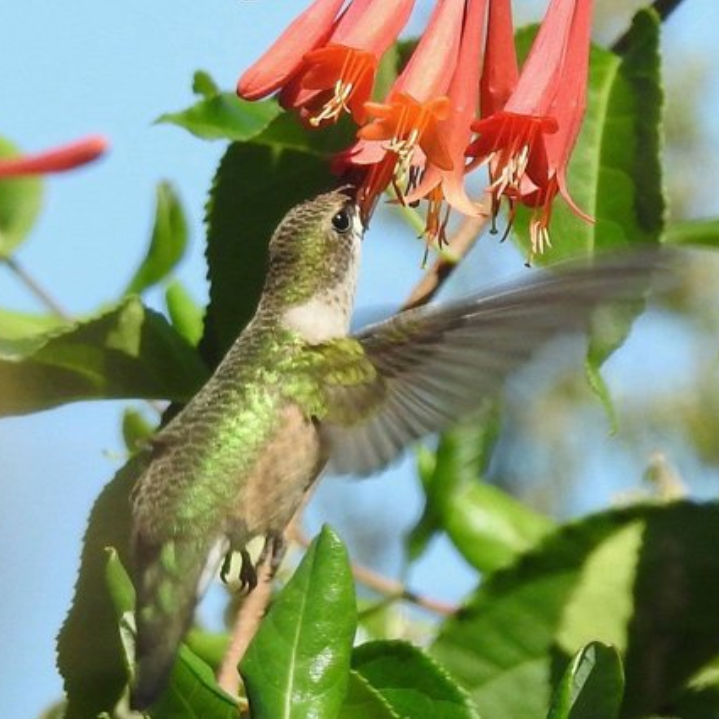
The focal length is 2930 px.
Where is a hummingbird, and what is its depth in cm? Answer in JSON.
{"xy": [323, 403], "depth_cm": 38.5}
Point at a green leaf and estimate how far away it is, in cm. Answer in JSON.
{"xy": [70, 359], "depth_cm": 36.0}
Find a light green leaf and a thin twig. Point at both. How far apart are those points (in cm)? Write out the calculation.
Light green leaf: pixel (472, 499), depth ≈ 43.6 cm
Thin twig: pixel (386, 584), depth ≈ 43.9 cm
Offset in the image plane ≈ 1.8 cm
Depth offset = 43.9 − 43.6 = 0.3 cm
Total distance = √(offset in the image plane² + depth offset²) = √(1.8² + 0.3²) = 1.8 cm
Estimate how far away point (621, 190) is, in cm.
37.0
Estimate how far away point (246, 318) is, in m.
0.392
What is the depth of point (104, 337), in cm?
36.1
